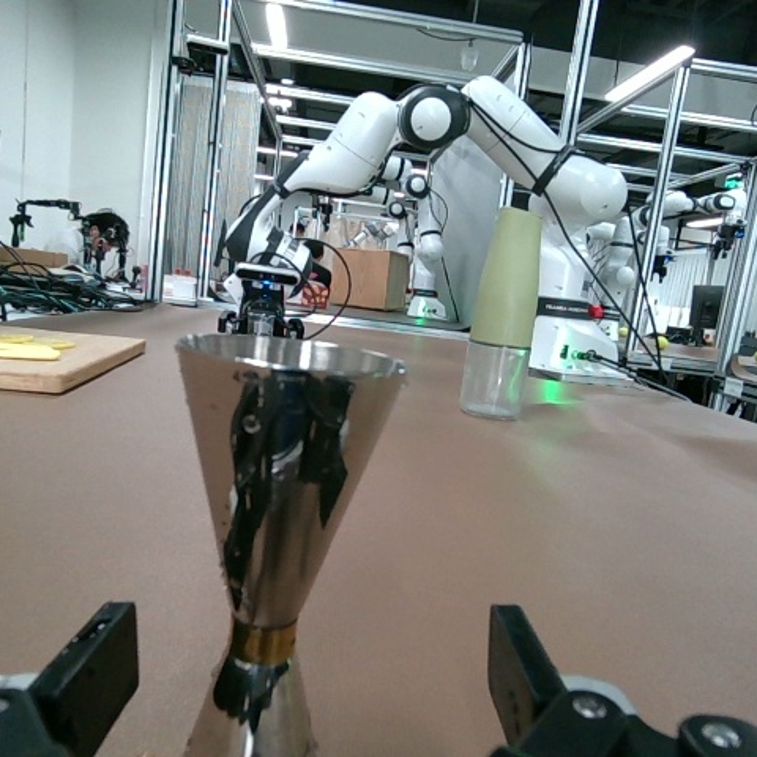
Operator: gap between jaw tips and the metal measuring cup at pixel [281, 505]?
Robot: 2.4 in.
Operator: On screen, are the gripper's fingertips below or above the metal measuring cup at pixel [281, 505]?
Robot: Below.
